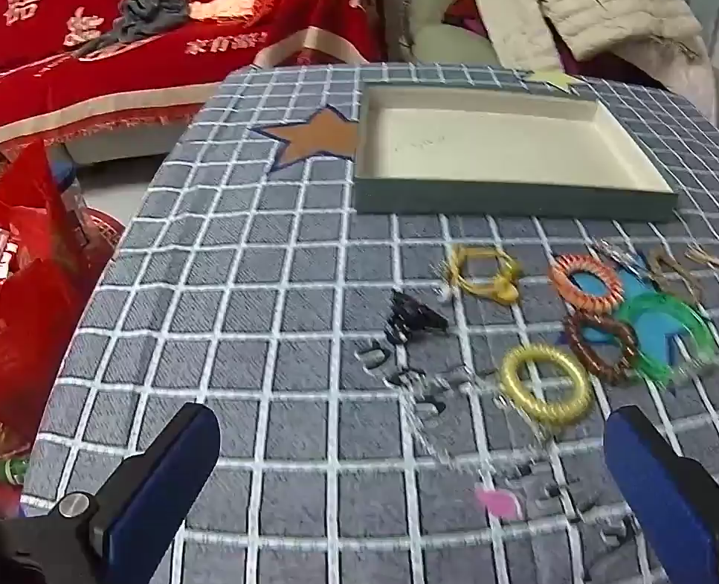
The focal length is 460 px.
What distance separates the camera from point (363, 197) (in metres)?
0.332

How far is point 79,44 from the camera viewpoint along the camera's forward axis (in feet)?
4.533

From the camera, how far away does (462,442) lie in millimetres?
212

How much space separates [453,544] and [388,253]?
192 mm

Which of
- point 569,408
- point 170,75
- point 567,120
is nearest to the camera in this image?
point 569,408

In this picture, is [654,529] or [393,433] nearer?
[654,529]

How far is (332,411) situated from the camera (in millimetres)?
229

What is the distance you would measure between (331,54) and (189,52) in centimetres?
40.4

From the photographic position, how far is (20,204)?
45.9cm

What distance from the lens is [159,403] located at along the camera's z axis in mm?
232

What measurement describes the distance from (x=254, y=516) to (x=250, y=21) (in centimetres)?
131.6

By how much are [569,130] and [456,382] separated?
0.351 metres

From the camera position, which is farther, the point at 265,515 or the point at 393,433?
the point at 393,433

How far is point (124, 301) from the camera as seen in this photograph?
0.286 m

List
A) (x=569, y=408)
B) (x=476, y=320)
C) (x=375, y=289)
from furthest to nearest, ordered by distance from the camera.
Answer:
(x=375, y=289), (x=476, y=320), (x=569, y=408)

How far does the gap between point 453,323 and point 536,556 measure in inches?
5.55

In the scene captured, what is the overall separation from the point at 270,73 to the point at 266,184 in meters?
0.295

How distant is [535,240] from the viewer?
1.028 feet

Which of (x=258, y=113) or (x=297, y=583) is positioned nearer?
(x=297, y=583)

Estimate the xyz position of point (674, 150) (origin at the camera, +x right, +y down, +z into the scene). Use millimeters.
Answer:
(359, -163, 420)

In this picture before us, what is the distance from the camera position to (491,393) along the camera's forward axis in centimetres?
23.0

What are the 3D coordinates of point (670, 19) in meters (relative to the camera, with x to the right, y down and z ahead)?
(0.626, -0.564, 0.659)

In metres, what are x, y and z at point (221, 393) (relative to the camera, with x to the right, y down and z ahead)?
(-0.075, 0.055, 0.237)
